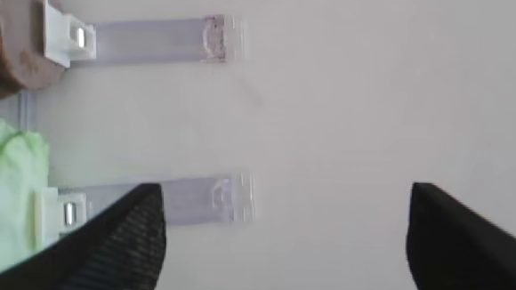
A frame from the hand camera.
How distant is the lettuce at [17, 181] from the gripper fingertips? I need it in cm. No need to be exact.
About 21 centimeters.
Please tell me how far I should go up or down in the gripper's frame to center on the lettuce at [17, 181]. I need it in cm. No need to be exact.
Down 6 centimeters.
